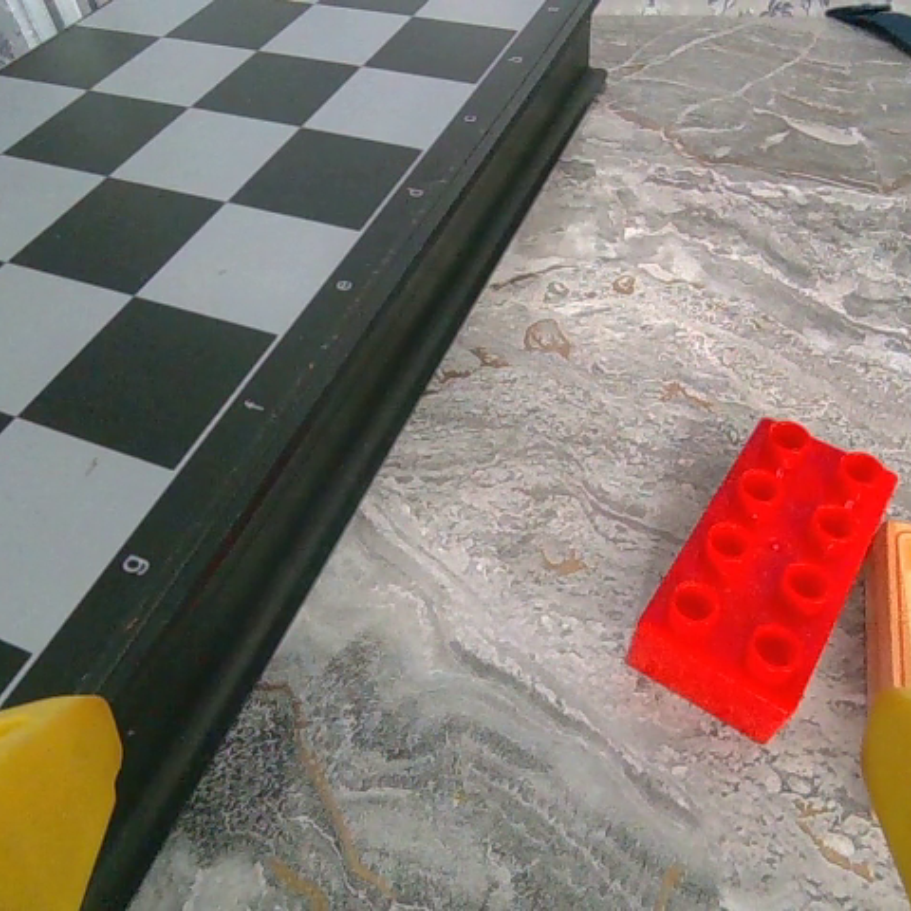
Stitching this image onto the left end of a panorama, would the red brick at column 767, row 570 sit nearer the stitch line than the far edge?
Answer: yes
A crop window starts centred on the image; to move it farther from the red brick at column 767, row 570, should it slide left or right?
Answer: left
